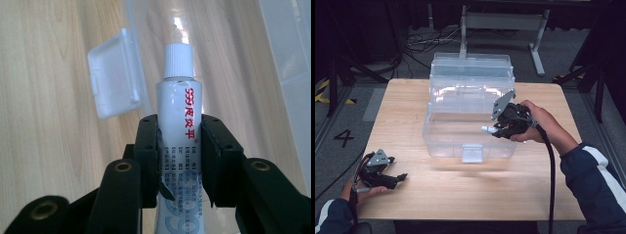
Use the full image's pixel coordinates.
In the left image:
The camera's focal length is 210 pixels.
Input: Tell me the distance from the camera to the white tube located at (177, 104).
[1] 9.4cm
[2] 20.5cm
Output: [1] 9.4cm
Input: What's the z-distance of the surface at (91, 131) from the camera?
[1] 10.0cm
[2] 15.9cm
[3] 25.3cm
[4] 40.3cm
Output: [3] 25.3cm
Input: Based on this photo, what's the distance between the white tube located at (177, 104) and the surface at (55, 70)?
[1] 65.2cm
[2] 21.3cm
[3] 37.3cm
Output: [2] 21.3cm
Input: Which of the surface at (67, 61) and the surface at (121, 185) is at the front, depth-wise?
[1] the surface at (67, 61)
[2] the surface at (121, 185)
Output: [2] the surface at (121, 185)
